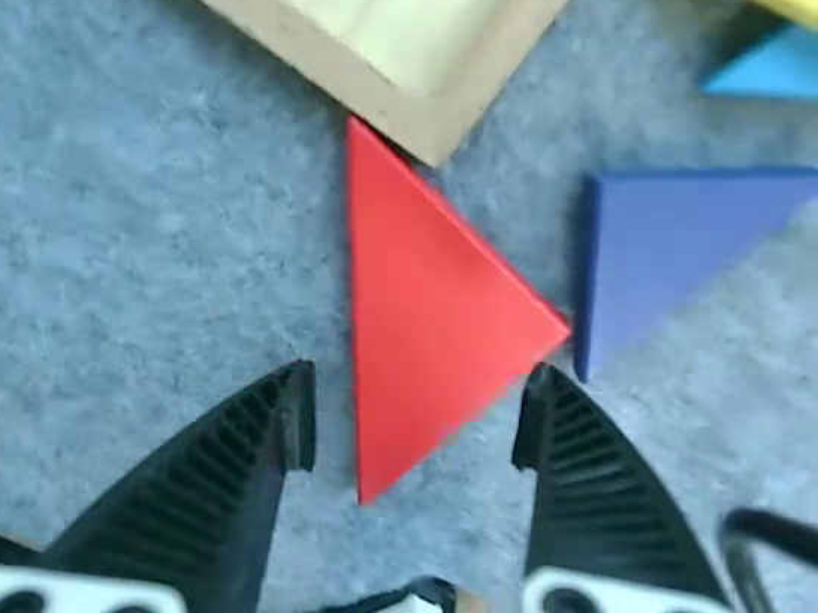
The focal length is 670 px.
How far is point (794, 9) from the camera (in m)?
0.123
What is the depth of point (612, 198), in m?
0.146
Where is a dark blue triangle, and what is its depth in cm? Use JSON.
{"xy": [669, 247], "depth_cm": 14.9}
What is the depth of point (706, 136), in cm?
14.6
